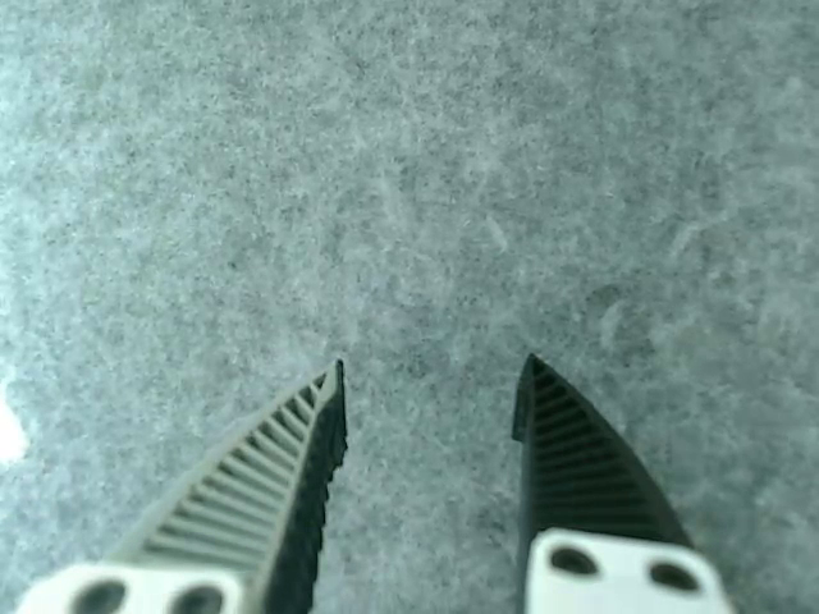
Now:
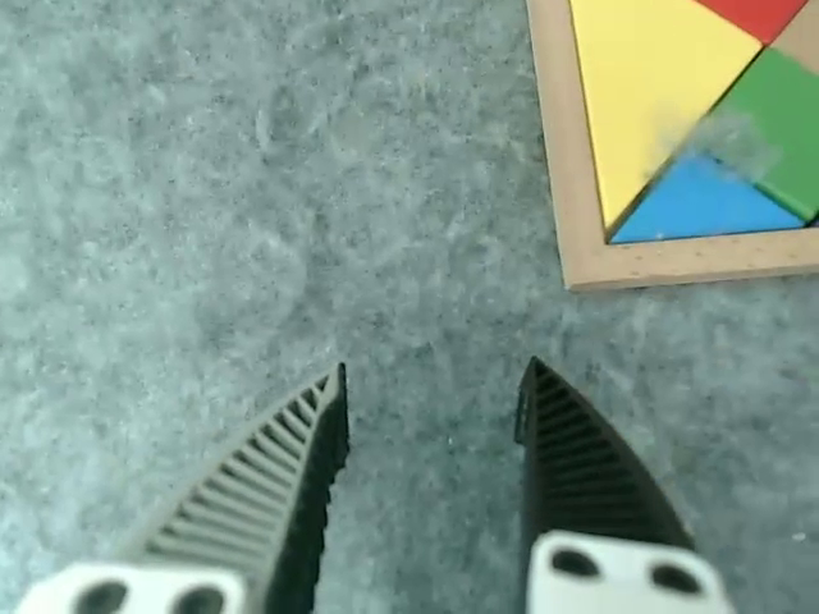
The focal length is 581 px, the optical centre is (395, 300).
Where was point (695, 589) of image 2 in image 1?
on the gripper
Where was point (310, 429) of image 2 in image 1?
on the gripper
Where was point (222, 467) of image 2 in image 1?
on the gripper
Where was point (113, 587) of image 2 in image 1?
on the gripper
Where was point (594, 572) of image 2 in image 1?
on the gripper
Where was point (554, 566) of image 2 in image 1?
on the gripper
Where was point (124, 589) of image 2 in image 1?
on the gripper
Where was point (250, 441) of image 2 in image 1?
on the gripper
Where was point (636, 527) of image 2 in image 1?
on the gripper
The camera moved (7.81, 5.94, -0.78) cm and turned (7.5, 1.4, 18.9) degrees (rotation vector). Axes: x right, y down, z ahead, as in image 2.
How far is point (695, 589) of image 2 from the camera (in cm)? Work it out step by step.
Match in image 1: it moves with the camera, so can't triangulate
Depth ≈ 7.1 cm
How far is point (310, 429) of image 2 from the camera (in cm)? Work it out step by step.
Match in image 1: it moves with the camera, so can't triangulate
Depth ≈ 10.5 cm
